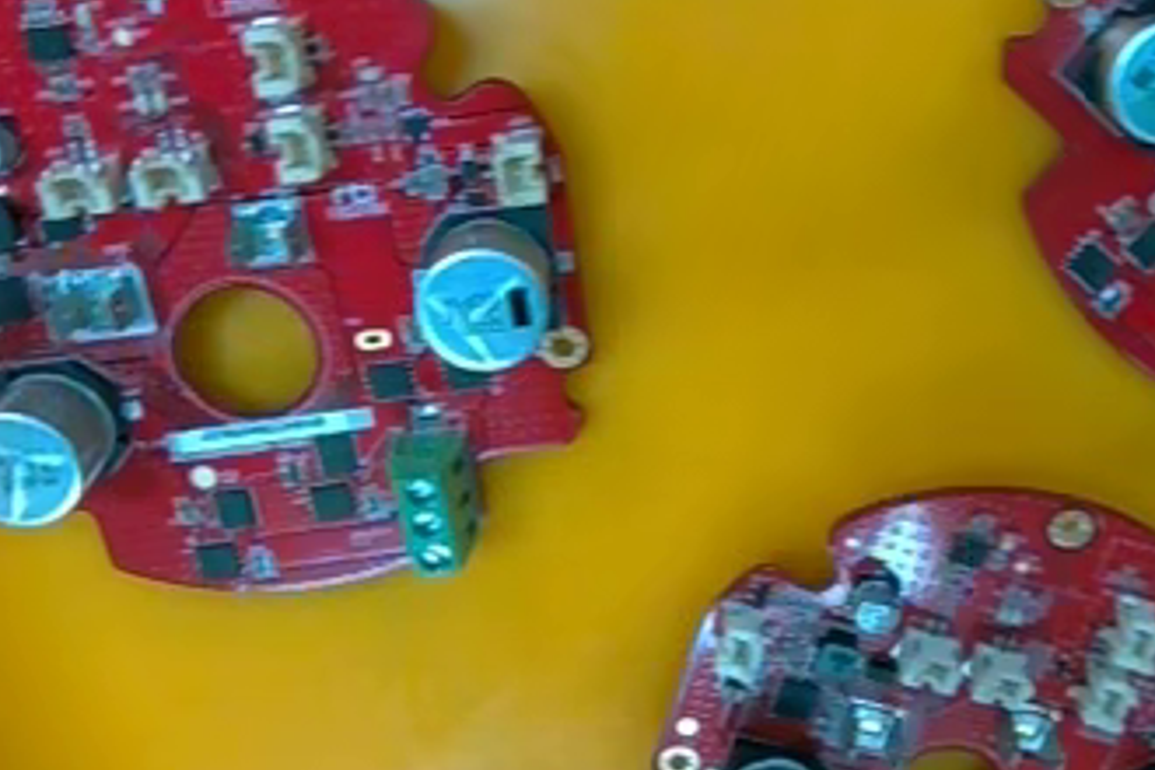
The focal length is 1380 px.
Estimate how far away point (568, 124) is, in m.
0.187
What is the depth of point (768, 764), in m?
0.208
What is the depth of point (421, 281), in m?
0.167
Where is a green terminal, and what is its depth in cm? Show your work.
Position in the image: (435, 481)
Edge pixels: (424, 432), (452, 569)
Apparent span = sqrt((452 - 424)^2 + (569 - 432)^2) = 140 px
Physical span: about 1.9 cm
Distance = focal length * physical span / apparent span = 1380 * 1.9 / 140 = 18.7 cm
